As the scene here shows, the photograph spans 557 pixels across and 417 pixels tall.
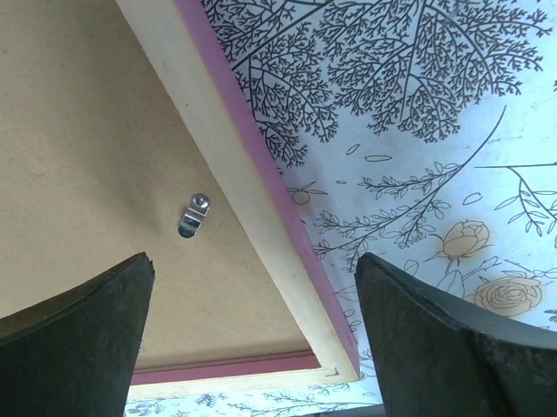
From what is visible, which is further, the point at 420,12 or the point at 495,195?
the point at 495,195

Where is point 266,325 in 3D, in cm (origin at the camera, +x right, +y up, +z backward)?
(-0.6, -5.7, -19.0)

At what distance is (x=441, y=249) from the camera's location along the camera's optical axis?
0.537 ft

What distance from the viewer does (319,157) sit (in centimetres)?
14.5

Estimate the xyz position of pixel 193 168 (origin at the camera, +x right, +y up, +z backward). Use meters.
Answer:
(-0.032, 0.015, -0.142)

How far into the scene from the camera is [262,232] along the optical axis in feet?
0.471

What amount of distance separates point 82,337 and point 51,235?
105 millimetres

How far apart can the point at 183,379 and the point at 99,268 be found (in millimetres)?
83

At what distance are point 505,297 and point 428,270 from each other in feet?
0.123

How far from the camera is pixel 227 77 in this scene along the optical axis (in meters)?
0.124

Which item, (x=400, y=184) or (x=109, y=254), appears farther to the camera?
(x=109, y=254)

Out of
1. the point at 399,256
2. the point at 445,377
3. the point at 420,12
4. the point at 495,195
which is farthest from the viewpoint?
the point at 399,256

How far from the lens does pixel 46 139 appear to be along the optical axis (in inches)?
5.62

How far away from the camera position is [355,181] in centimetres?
14.9

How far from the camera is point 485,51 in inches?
4.67

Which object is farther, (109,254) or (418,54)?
(109,254)

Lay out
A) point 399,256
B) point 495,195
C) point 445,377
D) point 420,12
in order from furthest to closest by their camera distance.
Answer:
1. point 399,256
2. point 495,195
3. point 420,12
4. point 445,377

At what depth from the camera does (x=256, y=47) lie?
124 millimetres

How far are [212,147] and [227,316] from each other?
9.8 centimetres

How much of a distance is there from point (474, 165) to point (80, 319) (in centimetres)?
13.2

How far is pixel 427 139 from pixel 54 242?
16.4 cm

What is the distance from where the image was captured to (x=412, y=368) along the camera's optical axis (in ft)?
0.317

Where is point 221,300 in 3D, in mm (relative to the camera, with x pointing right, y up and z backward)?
(-27, -43, -183)
